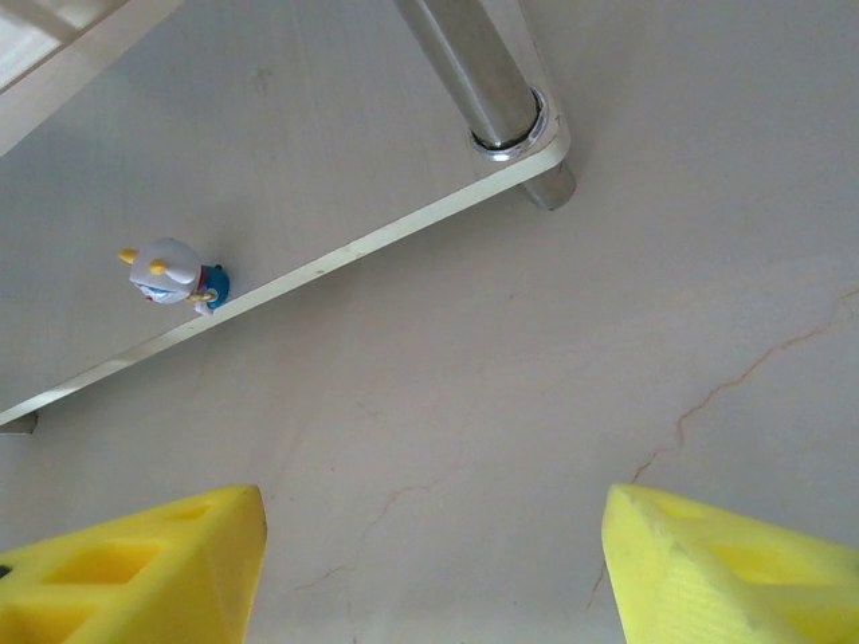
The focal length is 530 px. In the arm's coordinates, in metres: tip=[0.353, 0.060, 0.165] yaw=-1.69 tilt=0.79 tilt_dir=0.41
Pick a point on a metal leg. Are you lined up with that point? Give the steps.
Metal leg: at (458, 36)
Going straight down, the gripper lands at: (594, 463)
Error right in the image ≈ -0.008 m
Error up in the image ≈ 0.121 m
Image right, in the arm's axes = (cos(yaw), sin(yaw)) = (cos(-1.69), sin(-1.69)) = (-0.119, -0.993)
Image up, in the arm's axes = (-sin(yaw), cos(yaw)) = (0.993, -0.119)
Move = error right × image right + error up × image up = -0.008 × (-0.119, -0.993) + 0.121 × (0.993, -0.119) = (0.121, -0.006) m
Target = tip + move = (0.353, 0.060) + (0.121, -0.006) = (0.474, 0.054) m
Distance to move = √(0.121² + (-0.006)²) = 0.121 m
Lined up (within 0.02 m)? 0.121 ≥ 0.02, so no
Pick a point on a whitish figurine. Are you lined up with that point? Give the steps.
Whitish figurine: at (168, 271)
Going straight down, the gripper lands at: (594, 463)
Error right in the image ≈ -0.150 m
Error up in the image ≈ 0.077 m
Image right, in the arm's axes = (cos(yaw), sin(yaw)) = (cos(-1.69), sin(-1.69)) = (-0.119, -0.993)
Image up, in the arm's axes = (-sin(yaw), cos(yaw)) = (0.993, -0.119)
Move = error right × image right + error up × image up = -0.150 × (-0.119, -0.993) + 0.077 × (0.993, -0.119) = (0.094, 0.140) m
Target = tip + move = (0.353, 0.060) + (0.094, 0.140) = (0.447, 0.200) m
Distance to move = √(0.094² + 0.140²) = 0.169 m
Lined up (within 0.02 m)? 0.169 ≥ 0.02, so no
